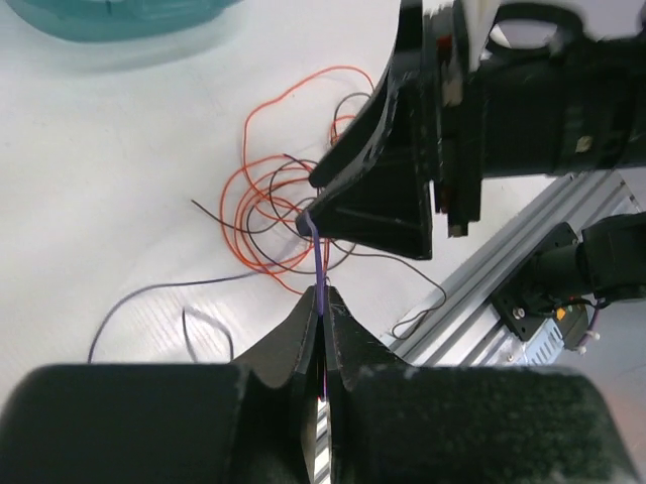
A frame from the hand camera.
Input: Relative to the point at (215, 343), how far back does the point at (274, 180) sit in cm? Just the number.
Output: 6.1
Input: how about the point at (466, 240), is it farther than 110 centimetres from the camera
Reply YES or NO.
Output: NO
Input: Looking at this photo, is the point at (465, 46) or the point at (458, 236) farther from where the picture was taken?
Output: point at (458, 236)
Input: The point at (617, 111) — depth in cm? Just the number.
Output: 15.3
Input: Tell me the distance between the point at (215, 343) and the point at (458, 236). Answer in cm. Just the number.
Output: 21.8
Input: How far is the point at (466, 240) located from the point at (44, 298) in cm? Just the number.
Output: 42.3
